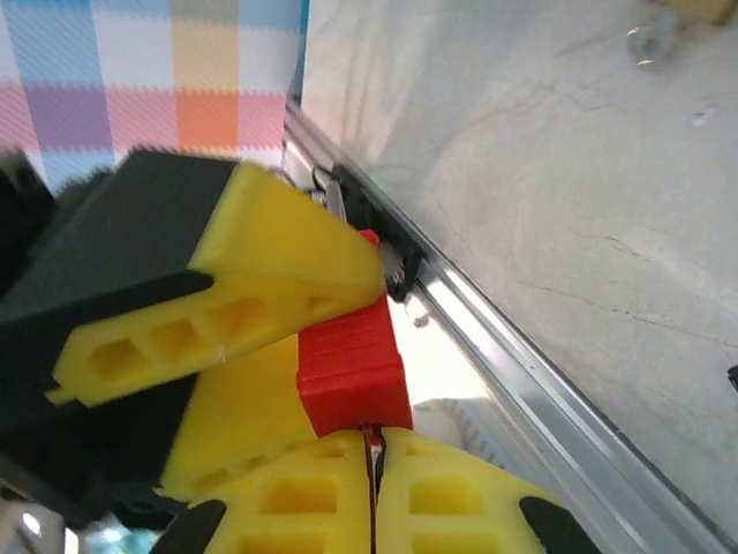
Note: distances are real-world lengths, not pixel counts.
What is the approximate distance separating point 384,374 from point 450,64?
0.332 m

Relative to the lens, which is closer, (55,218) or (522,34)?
(55,218)

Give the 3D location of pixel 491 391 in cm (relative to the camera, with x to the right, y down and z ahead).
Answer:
(10.1, 8.9, 35.8)

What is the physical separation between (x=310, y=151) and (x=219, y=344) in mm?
585

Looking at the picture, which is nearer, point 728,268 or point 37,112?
point 728,268

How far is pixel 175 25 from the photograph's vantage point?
580mm

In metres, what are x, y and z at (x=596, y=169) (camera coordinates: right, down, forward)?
(0.130, -0.061, 0.252)

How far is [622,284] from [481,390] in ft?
0.516

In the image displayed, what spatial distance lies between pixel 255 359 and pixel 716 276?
0.209 m

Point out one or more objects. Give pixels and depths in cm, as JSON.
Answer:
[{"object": "key", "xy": [370, 448], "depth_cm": 7.9}]

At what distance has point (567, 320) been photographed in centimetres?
28.4

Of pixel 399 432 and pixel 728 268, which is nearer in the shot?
pixel 399 432

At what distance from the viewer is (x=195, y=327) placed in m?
0.084

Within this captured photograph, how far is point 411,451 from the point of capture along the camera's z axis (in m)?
0.079

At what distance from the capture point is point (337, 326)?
9.1 cm

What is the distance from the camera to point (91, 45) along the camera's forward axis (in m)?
0.556

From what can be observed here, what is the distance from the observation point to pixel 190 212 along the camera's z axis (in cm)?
8.6

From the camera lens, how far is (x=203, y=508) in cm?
6.2
